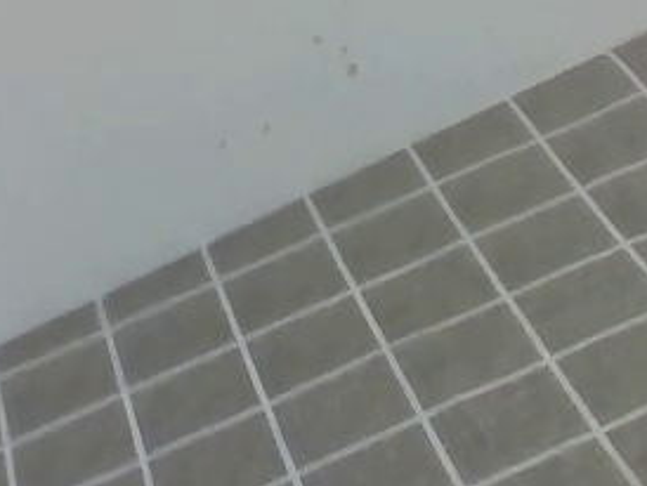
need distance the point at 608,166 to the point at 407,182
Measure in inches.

3.5 inches

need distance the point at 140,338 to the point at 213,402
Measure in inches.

2.4 inches

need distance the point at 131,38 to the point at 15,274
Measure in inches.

4.6 inches

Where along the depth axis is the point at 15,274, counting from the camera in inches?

Depth: 23.7 inches.

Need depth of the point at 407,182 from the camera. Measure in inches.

Around 24.6 inches.

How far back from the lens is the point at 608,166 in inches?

23.3 inches from the camera.

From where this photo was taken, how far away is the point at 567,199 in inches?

Around 22.9 inches.

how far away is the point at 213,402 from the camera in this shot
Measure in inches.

The camera is 21.6 inches from the point at 213,402.

